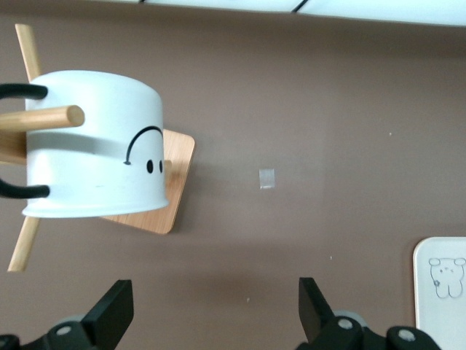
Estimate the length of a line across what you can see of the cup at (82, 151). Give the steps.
Actual size ≈ 8.5 cm
Endpoints: (80, 71), (84, 217)
Size in pixels = √((84 − 80)² + (217 − 71)²) = 146 px
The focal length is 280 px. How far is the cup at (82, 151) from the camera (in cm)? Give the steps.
Distance from the camera = focal length × actual size / size in pixels = 280 × 8.5 / 146 = 16.3 cm
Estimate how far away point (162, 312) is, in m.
0.438
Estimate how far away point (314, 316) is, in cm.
11.9
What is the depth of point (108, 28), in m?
0.469
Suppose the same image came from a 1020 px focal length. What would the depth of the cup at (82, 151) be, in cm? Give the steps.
Distance from the camera = focal length × actual size / size in pixels = 1020 × 8.5 / 146 = 59.4 cm
